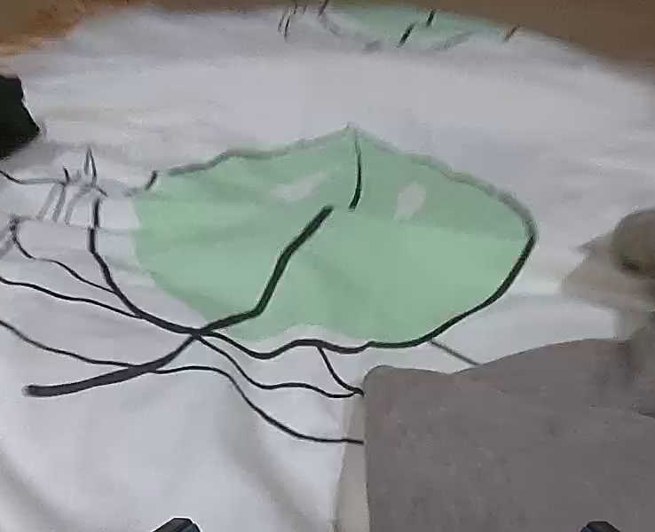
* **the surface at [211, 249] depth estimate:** 32 cm.
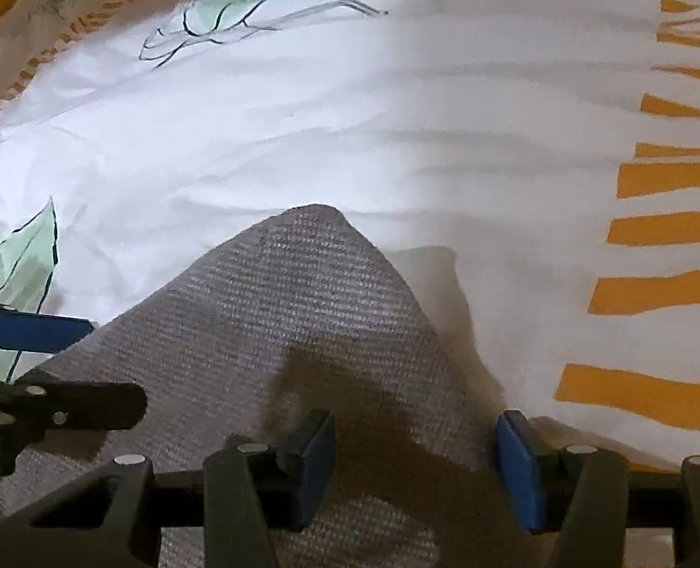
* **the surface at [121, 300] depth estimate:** 26 cm.
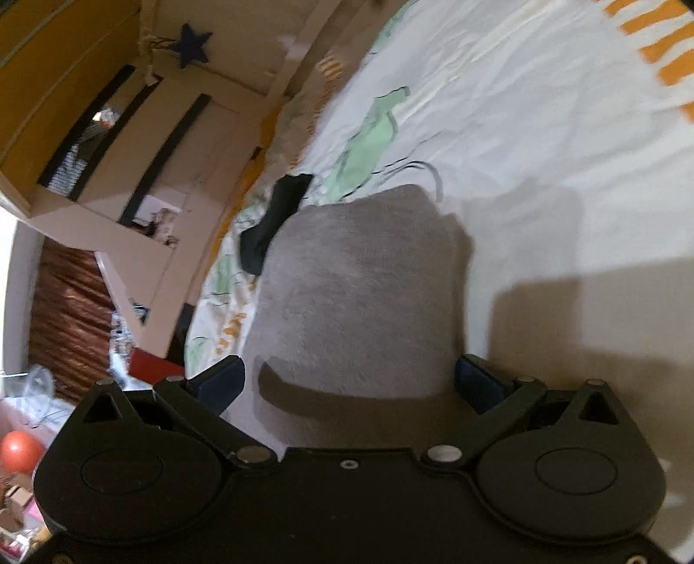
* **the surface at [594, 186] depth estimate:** 10 cm.
